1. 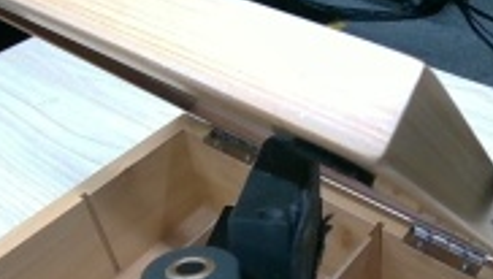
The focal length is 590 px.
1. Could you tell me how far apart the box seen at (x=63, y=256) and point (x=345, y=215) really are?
15.0 centimeters
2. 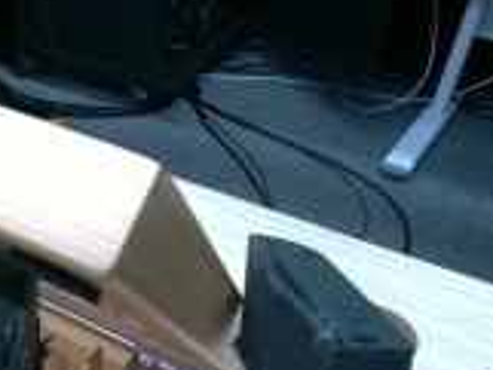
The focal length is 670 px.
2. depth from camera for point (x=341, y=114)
212.2 centimeters
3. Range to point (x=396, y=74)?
234.5 centimeters
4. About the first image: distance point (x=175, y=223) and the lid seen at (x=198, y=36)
31.1 centimeters
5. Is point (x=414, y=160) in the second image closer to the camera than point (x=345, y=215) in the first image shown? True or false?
false
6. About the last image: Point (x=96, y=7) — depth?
182.2 centimeters
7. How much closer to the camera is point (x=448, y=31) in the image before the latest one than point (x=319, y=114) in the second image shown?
31.4 centimeters
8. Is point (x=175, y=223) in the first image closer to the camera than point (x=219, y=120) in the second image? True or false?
true
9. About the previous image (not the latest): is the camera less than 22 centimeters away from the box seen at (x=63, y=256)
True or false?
false
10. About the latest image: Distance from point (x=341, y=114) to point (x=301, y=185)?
42.0 centimeters
